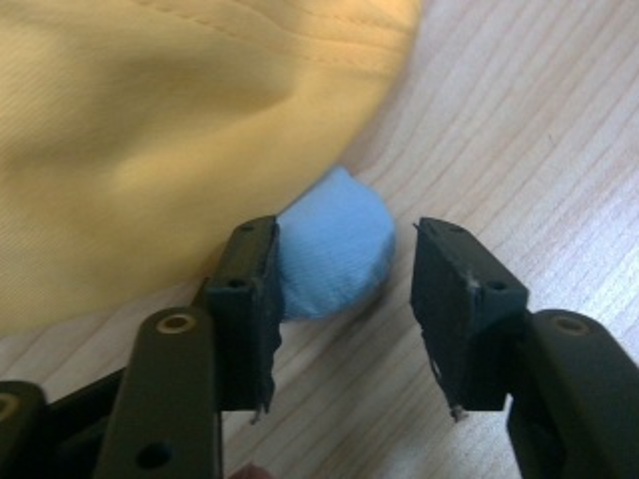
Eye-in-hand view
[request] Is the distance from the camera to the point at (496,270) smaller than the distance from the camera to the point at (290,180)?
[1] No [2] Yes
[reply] 2
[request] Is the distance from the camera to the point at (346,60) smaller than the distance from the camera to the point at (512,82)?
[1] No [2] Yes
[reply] 2
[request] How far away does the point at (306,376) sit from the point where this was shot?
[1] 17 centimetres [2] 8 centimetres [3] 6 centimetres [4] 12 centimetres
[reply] 4
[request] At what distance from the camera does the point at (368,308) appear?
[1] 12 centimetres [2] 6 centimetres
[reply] 1
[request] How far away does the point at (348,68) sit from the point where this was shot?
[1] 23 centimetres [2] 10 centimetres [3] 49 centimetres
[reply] 2
